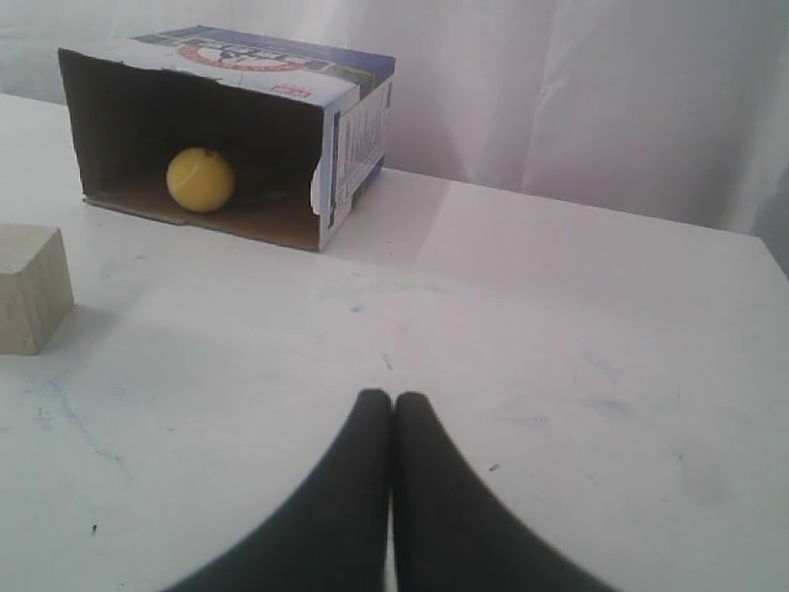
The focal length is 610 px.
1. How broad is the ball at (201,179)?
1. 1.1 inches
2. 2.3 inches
2.
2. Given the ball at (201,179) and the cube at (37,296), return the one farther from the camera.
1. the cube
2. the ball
2.
